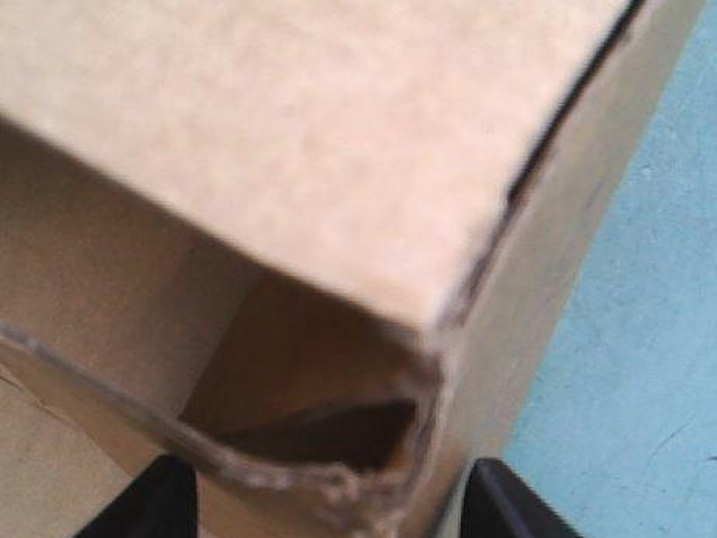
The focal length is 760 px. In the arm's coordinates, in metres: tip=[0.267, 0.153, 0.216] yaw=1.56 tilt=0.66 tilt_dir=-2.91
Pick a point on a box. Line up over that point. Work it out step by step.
Box: at (207, 287)
Spot straight below the gripper: (393, 522)
Offset right in the image ~ -0.066 m
Offset up in the image ~ 0.079 m
Image right, in the arm's axes = (cos(yaw), sin(yaw)) = (cos(1.56), sin(1.56)) = (0.011, 1.000)
Image up, in the arm's axes = (-sin(yaw), cos(yaw)) = (-1.000, 0.011)
Move = offset right * image right + offset up * image up = -0.066 * (0.011, 1.000) + 0.079 * (-1.000, 0.011) = (-0.080, -0.065) m
Goal = tip + move = (0.267, 0.153) + (-0.080, -0.065) = (0.187, 0.088) m
Distance to move = sqrt((-0.080)**2 + (-0.065)**2) = 0.103 m
Lined up before moving (within 0.02 m)? 0.103 >= 0.02, so no
